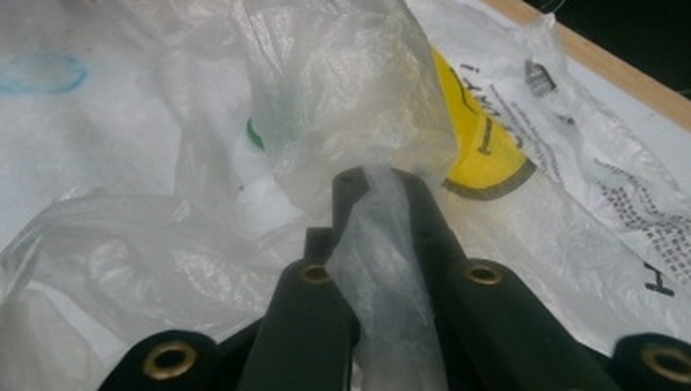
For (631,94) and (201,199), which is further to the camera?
(631,94)

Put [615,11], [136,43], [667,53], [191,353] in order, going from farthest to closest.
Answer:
[615,11]
[667,53]
[136,43]
[191,353]

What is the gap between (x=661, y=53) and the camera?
1.523 m

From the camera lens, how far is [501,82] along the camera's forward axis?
30.5 cm

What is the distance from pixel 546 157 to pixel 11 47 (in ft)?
1.130

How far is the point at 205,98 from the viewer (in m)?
0.276

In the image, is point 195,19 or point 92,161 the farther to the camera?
point 195,19

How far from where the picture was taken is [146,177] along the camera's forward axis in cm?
22.6

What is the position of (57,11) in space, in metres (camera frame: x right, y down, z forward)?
(-0.209, -0.134, 0.314)

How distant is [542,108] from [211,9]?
0.259 metres

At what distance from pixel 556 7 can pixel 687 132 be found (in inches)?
64.84

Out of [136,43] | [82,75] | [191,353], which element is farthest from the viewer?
[136,43]

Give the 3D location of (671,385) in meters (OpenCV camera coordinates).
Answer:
(0.039, 0.023, 0.054)

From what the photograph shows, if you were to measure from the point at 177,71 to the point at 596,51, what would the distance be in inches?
16.02

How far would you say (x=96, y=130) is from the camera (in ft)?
0.796

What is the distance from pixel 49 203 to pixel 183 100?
99 mm

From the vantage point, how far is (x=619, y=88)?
0.403 m

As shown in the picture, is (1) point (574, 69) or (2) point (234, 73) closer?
(2) point (234, 73)

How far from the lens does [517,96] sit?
29.8cm

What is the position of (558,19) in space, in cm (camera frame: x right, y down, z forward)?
(88.9, -73.8, 183.7)

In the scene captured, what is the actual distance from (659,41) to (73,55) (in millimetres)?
1827

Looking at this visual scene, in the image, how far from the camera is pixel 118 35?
30.6cm

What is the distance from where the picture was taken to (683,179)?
297 mm
